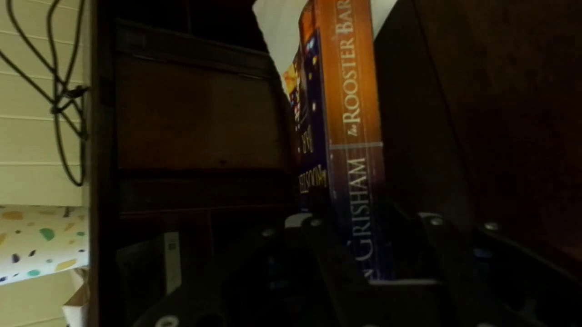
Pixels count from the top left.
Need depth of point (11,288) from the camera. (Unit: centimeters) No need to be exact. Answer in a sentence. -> Point (11,288) is at a depth of 49 cm.
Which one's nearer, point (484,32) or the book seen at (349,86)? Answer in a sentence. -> Between the book seen at (349,86) and point (484,32), the nearer to the camera turns out to be the book seen at (349,86).
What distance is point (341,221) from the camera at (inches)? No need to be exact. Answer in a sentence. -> In camera coordinates, point (341,221) has a depth of 6 in.
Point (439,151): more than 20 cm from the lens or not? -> yes
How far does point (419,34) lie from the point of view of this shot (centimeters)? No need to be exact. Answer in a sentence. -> Looking through the camera, point (419,34) is about 31 cm away.
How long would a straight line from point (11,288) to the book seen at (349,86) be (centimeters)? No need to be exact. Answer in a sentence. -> Taking depth into account, point (11,288) and the book seen at (349,86) are 59 cm apart.
